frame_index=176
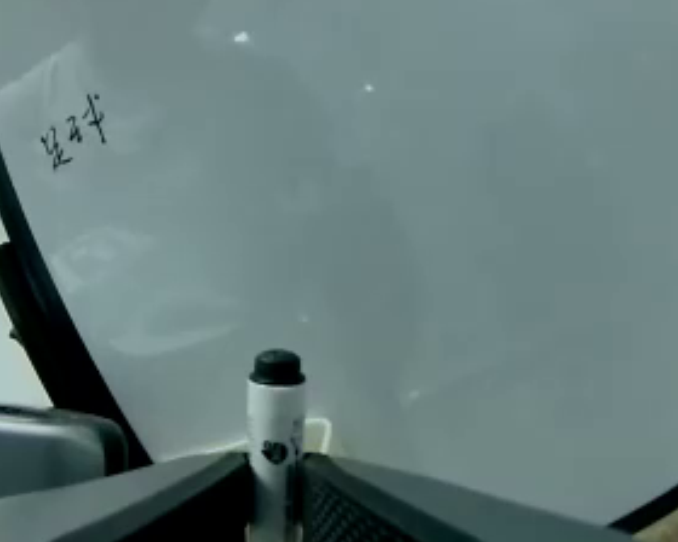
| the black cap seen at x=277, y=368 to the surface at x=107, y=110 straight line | 0.161 meters |
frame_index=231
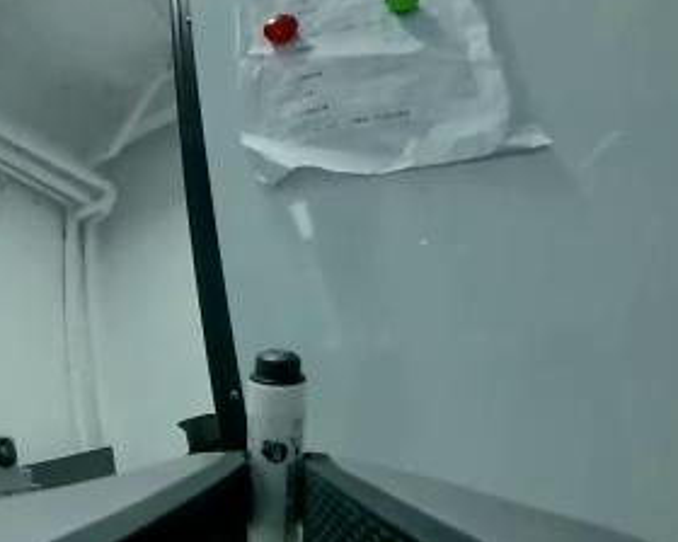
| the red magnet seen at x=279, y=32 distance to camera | 0.274 meters |
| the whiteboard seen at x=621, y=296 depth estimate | 0.206 meters |
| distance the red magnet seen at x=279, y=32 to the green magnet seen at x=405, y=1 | 0.107 meters |
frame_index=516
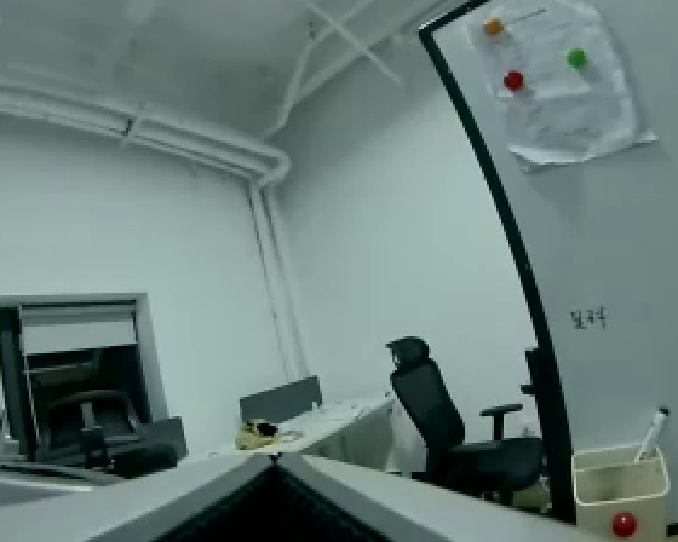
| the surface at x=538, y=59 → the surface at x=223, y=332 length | 2.407 meters |
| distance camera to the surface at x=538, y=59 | 0.508 meters |
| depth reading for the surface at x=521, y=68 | 0.522 meters |
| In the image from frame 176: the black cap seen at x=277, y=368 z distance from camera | 0.104 meters |
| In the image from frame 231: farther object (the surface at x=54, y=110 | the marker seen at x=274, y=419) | the surface at x=54, y=110 |
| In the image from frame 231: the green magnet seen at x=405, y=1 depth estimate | 0.265 meters |
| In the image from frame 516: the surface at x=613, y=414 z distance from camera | 0.451 meters |
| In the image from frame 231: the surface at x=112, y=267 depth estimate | 2.403 meters |
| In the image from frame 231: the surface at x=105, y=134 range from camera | 2.420 meters |
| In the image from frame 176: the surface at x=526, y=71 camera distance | 0.141 meters |
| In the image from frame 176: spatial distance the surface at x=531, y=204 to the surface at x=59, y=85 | 0.249 meters |
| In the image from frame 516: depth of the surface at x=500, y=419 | 1.921 meters |
